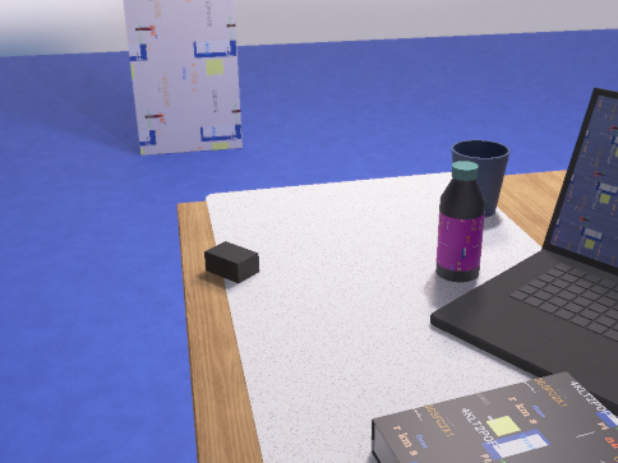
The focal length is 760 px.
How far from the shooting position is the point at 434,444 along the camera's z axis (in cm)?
59.1

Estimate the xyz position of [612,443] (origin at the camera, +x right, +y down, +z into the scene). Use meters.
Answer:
(0.238, 0.166, 0.587)

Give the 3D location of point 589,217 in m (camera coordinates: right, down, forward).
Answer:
(0.340, -0.017, 0.906)

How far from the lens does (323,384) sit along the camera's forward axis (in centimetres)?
72.2

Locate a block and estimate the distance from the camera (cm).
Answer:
(231, 262), 89.7 cm

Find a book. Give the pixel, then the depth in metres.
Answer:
(516,459), 0.573 metres

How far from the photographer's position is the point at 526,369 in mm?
729

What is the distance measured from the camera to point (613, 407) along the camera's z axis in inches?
26.25

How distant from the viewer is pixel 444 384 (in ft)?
2.352

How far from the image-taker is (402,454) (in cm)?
58.2

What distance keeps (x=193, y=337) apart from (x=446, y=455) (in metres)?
0.324

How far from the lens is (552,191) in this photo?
1.148 m

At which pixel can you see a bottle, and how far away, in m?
(461, 225), 0.864 m

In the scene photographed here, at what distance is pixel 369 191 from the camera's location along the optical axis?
115.8cm
